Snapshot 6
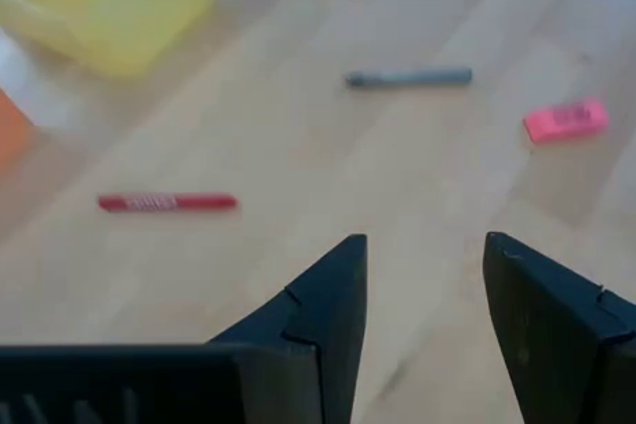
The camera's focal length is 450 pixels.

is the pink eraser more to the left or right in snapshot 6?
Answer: right
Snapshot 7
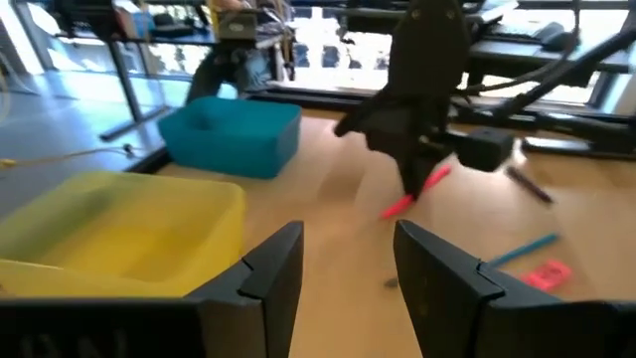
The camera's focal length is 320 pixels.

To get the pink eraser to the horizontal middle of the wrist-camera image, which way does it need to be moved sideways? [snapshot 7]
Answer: left
